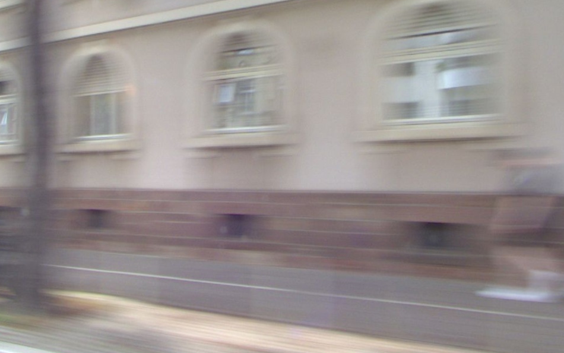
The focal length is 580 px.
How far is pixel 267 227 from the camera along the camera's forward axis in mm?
9206

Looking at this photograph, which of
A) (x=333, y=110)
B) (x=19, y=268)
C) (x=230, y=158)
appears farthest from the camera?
(x=230, y=158)

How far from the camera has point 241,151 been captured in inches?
375

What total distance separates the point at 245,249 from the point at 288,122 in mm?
2080

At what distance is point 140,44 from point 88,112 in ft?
6.51

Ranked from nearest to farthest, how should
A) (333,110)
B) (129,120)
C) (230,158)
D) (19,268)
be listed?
(19,268) → (333,110) → (230,158) → (129,120)

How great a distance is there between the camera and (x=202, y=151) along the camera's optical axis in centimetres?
978

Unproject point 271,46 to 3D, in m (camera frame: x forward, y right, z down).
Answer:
(9.19, -0.19, -1.96)

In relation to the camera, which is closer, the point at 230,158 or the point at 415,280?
the point at 415,280

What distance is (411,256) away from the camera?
27.2ft

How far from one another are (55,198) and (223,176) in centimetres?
423

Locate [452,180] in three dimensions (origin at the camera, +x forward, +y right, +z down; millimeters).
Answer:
(8212, 2257, 52)

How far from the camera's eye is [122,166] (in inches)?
416

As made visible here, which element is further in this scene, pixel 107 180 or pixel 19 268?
pixel 107 180

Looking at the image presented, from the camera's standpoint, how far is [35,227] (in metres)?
5.52

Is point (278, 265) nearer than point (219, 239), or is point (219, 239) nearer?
point (278, 265)

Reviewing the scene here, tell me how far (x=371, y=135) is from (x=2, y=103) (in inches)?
328

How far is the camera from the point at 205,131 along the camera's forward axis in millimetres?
9736

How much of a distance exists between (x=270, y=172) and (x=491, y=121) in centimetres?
322

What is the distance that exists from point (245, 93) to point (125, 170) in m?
2.72

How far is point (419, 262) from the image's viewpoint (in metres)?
8.23

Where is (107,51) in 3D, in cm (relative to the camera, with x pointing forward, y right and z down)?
(1065, -329, -226)

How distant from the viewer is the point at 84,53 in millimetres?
10835
